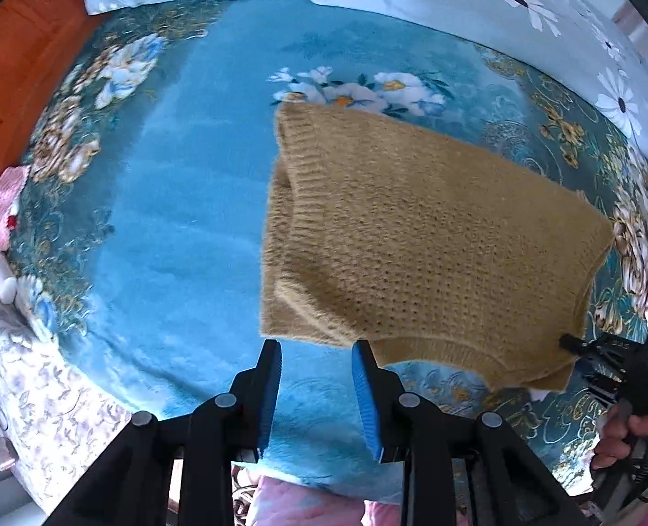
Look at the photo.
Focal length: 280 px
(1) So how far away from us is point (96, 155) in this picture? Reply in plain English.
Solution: Close to 34.3 centimetres.
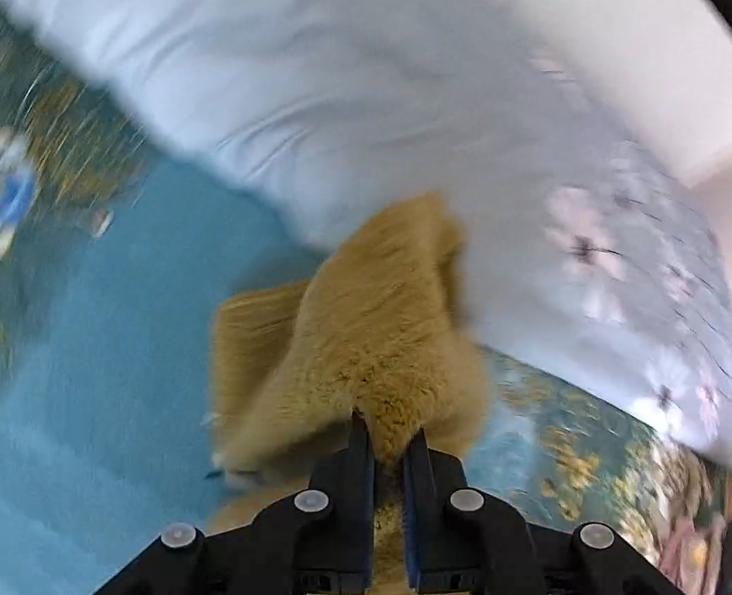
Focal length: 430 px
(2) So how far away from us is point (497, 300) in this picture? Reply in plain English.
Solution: Close to 46.8 centimetres.
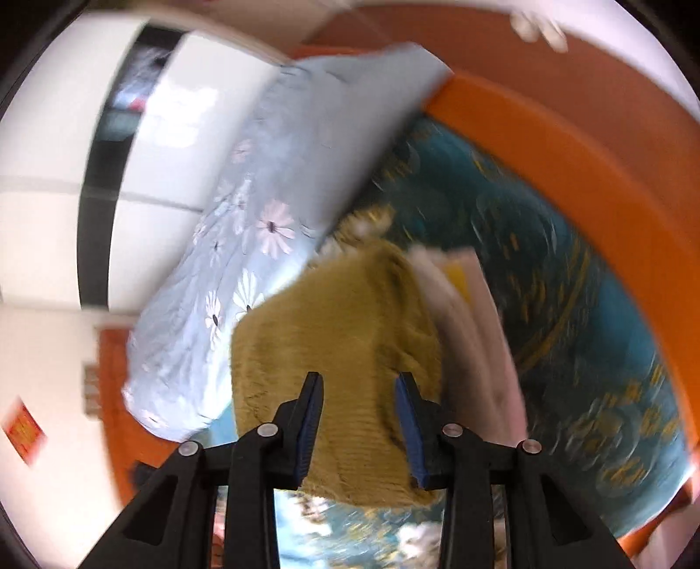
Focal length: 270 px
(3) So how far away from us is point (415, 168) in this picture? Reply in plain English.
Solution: Close to 39.5 centimetres.
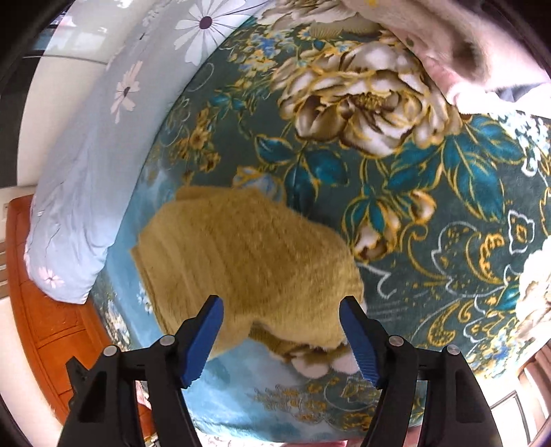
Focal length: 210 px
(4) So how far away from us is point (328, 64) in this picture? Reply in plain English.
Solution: Close to 18.8 centimetres.
